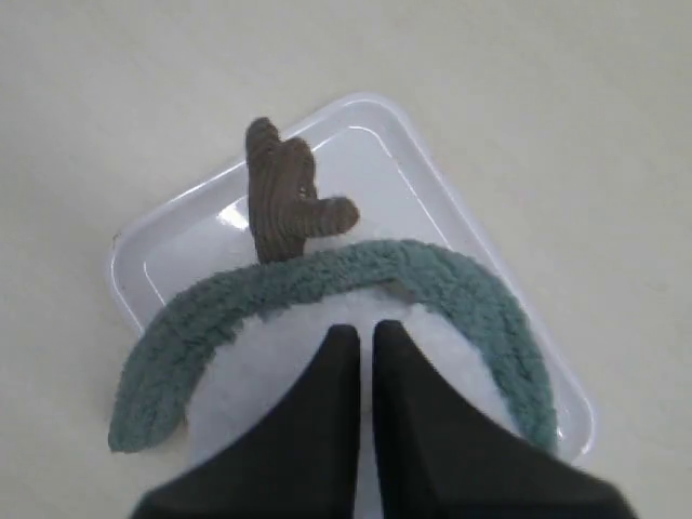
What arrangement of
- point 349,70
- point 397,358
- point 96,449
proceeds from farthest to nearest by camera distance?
point 349,70 > point 96,449 > point 397,358

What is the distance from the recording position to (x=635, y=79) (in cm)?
35.4

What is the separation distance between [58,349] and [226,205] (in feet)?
0.394

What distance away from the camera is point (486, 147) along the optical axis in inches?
13.27

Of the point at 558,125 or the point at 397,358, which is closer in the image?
the point at 397,358

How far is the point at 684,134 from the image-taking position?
0.355m

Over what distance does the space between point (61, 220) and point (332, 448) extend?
0.938 ft

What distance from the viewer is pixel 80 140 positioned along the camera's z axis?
12.17 inches

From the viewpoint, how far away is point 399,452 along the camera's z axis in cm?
7.5

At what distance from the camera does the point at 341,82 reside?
0.330 meters

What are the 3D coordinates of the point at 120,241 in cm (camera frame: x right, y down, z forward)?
(-12.7, 0.2, 30.4)

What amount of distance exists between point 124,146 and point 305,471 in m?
0.291

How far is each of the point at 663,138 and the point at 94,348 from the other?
37.3 cm

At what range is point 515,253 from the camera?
33.1 centimetres

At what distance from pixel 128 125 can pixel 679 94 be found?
1.156ft

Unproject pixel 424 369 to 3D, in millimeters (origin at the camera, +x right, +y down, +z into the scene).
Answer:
(14, 23, 92)

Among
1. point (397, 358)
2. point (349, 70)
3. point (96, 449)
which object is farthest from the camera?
point (349, 70)

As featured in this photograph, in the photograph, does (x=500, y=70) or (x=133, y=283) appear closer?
(x=133, y=283)

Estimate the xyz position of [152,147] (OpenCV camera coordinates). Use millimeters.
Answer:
(-112, -53, 313)

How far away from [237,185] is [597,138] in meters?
0.231

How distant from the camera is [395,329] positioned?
0.112 meters

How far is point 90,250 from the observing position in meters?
0.303
